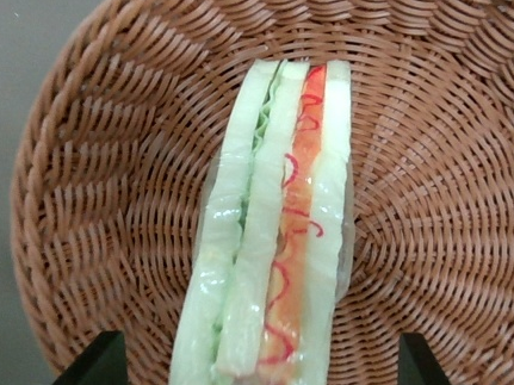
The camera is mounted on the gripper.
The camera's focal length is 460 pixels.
Q1. What left-right and up-down translation of the end effector aligns it with the basket at x=488, y=199, leaving depth alone? Roughly is fine.
A1. Correction is 11 cm to the right and 4 cm up.

Q2. How far in front of the end effector tip, along its axis, is the basket at x=488, y=199? Roughly is fine.
A2. Still 8 cm.

